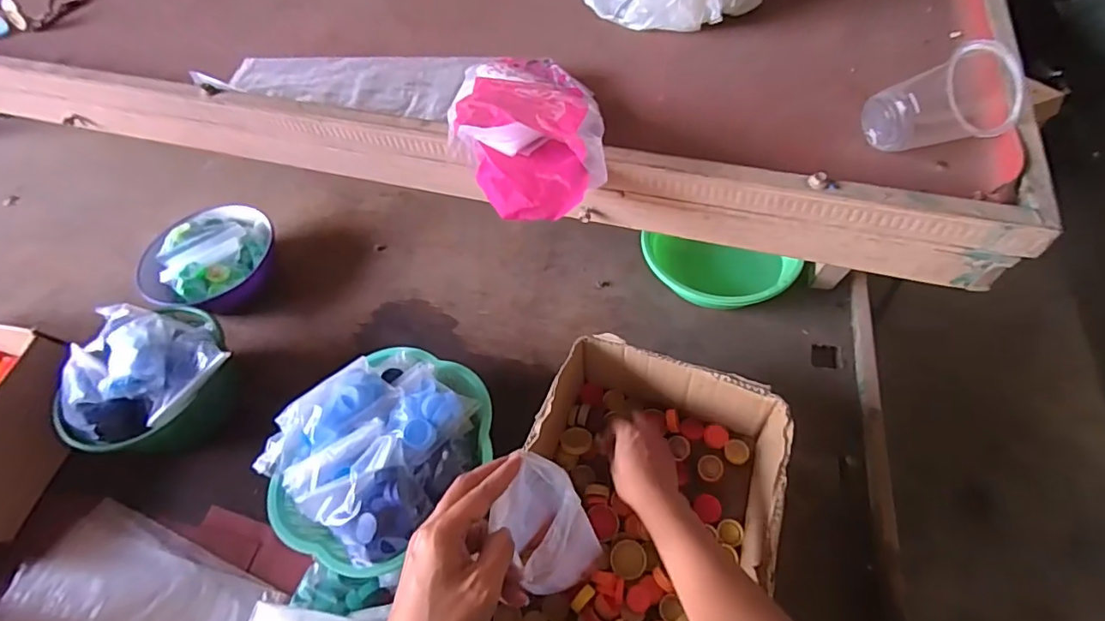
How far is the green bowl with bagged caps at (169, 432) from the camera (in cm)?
72.1
